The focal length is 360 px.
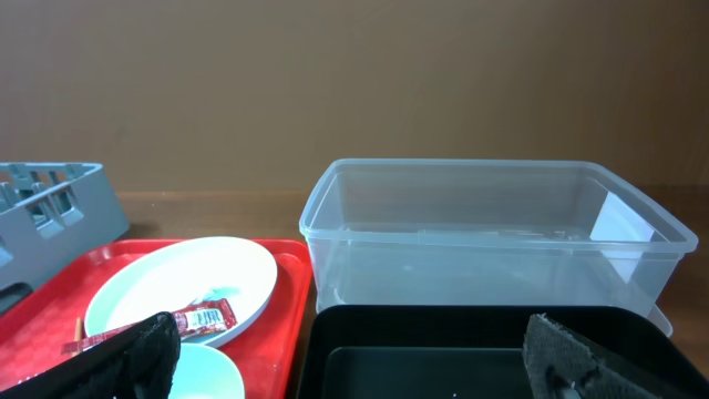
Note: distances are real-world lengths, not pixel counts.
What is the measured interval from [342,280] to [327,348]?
59mm

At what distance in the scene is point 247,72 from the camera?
1.857 ft

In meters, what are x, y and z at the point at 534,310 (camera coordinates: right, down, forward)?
(0.151, 0.092, 0.294)

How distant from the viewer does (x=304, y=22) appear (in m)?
0.529

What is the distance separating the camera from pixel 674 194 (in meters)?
0.556

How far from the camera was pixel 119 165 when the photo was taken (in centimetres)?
65.4

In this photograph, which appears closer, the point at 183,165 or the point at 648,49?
the point at 648,49

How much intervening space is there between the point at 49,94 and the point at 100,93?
0.092 m

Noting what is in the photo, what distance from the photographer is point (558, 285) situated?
0.290 m

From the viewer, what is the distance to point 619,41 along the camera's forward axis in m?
0.509

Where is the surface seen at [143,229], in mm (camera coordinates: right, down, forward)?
(-311, 47, 536)

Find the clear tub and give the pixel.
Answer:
(486, 232)

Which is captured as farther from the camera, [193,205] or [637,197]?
[193,205]

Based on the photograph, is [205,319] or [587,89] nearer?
[205,319]

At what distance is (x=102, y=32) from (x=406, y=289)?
0.601 meters

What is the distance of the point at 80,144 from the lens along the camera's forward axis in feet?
2.102

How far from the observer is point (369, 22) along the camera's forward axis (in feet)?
1.718

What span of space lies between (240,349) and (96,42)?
54.2cm
